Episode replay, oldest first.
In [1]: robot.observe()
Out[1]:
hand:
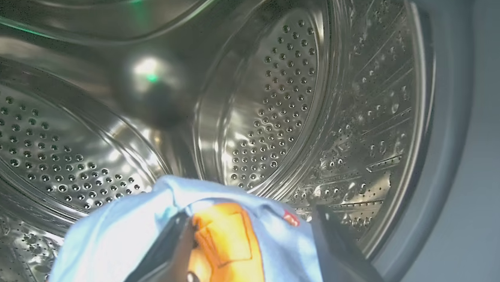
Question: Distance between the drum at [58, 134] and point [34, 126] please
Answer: Around 1.1 inches

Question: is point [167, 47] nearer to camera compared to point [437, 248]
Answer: No

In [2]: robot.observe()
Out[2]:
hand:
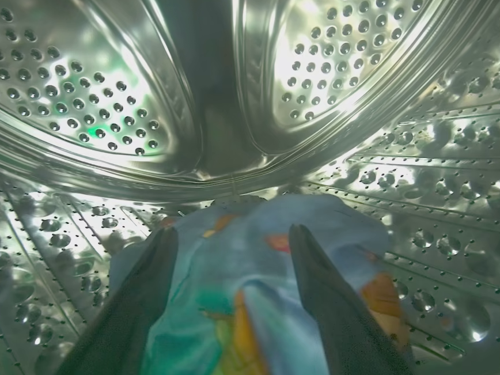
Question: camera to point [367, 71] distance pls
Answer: Around 10.1 inches

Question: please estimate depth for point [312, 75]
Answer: Around 10.1 inches

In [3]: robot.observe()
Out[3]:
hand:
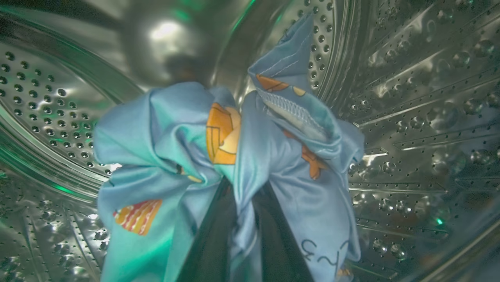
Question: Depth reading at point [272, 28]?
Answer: Around 9.2 inches

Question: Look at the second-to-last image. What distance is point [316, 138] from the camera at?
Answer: Around 11.3 inches

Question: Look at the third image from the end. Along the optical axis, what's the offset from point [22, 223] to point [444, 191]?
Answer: Around -10.6 inches

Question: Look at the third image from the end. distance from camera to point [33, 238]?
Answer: Around 15.0 inches

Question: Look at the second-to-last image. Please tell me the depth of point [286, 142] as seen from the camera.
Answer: Around 11.4 inches

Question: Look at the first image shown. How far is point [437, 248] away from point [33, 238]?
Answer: Around 17.9 inches

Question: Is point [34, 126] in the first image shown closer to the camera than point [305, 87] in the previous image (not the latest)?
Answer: No

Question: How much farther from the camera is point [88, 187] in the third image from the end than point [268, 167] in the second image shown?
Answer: 4.6 inches

